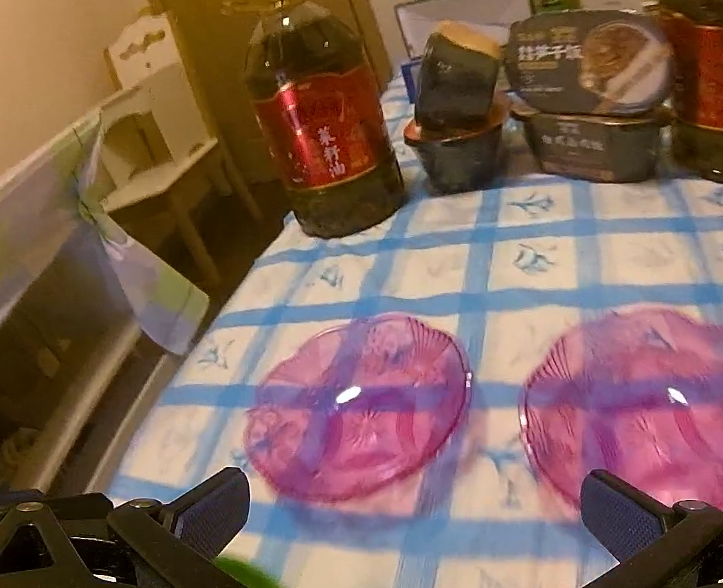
Q1. Does the camera see the surface at [335, 236] from a shorter distance than the surface at [194, 465]?
A1. No

Q2. Report the depth value at the surface at [381, 385]. Give it in centimetres.
A2. 42.9 centimeters

Q3. How far does the camera sit from the surface at [507, 390] in centimetres?
A3. 37.6 centimeters

Q4. How much farther into the scene does the surface at [141, 192] lie than the surface at [520, 396] in centimetres?
A4. 115.8 centimeters

Q5. Distance between the surface at [507, 390] and the surface at [675, 19] please
Give it in centimetres.
A5. 46.4 centimeters

Q6. Give me the direct distance from the surface at [141, 192] to the surface at [520, 396]. Give it in centimetres.
A6. 147.8 centimeters

Q7. Is distance camera to the surface at [675, 19] smaller than 110 centimeters?
A7. Yes

Q8. How far are the surface at [335, 236] and the surface at [194, 465] from each other in centimetres?
A8. 35.0 centimeters

